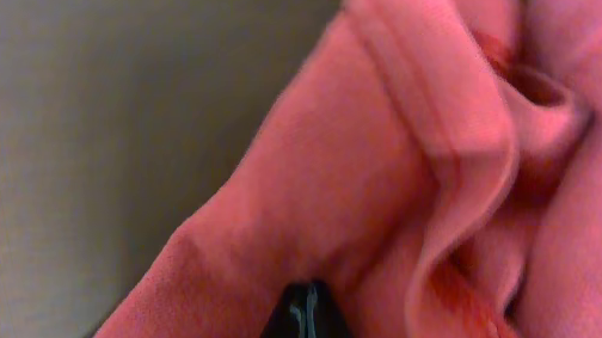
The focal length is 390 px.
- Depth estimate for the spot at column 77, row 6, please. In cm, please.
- That's 9 cm.
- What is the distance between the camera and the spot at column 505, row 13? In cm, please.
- About 11 cm.
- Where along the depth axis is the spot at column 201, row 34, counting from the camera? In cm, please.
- About 9 cm.
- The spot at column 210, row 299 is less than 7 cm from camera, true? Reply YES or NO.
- NO.
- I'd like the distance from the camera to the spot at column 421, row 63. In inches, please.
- I'd say 4 in.
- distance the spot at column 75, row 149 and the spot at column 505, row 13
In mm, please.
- ~117 mm
